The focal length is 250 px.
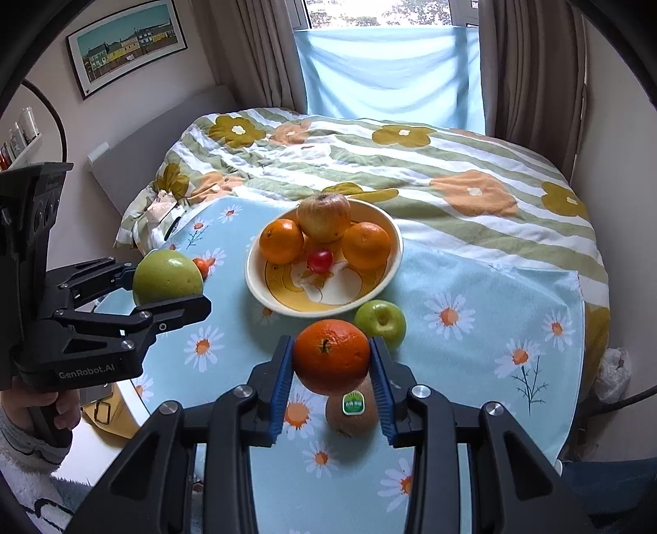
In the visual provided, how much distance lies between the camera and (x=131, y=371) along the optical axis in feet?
0.29

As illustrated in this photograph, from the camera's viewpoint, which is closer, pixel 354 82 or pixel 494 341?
pixel 494 341

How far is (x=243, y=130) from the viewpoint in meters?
1.13

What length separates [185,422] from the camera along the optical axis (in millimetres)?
63

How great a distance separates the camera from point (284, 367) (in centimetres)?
9.4

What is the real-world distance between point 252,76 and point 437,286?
167.8 cm

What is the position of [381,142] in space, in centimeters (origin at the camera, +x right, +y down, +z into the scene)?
(21.1, -56.5, 90.8)

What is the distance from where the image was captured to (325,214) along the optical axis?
300 millimetres

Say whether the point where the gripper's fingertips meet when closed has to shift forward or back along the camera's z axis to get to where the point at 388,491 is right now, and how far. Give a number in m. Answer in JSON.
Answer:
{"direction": "forward", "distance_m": 0.031}

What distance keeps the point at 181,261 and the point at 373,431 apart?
21.2 cm

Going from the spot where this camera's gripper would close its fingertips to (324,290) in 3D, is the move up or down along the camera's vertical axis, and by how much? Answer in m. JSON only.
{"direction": "up", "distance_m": 0.025}

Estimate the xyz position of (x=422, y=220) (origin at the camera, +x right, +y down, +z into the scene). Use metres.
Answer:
(0.237, -0.153, 0.603)

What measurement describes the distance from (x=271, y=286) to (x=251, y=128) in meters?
1.25

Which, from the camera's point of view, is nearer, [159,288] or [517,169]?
[159,288]

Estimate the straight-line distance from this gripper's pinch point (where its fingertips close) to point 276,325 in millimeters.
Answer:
174

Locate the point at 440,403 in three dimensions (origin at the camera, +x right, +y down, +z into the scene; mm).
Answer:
(36, 40, 69)

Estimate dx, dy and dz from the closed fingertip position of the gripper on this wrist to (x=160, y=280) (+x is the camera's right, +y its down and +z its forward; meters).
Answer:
(-0.108, -0.036, 0.005)

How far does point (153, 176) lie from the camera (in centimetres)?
102.9

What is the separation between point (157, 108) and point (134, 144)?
295mm

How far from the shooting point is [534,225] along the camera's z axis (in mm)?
513

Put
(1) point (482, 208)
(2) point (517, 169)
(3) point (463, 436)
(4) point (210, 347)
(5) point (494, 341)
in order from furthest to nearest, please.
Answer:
(2) point (517, 169) > (1) point (482, 208) > (4) point (210, 347) > (5) point (494, 341) > (3) point (463, 436)

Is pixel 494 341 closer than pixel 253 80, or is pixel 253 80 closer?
pixel 494 341

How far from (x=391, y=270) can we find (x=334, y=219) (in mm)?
97

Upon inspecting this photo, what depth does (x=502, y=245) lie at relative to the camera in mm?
511

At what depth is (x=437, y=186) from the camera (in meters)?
0.68

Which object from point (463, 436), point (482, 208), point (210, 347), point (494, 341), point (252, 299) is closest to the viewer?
point (463, 436)

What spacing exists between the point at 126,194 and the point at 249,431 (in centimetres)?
143.7
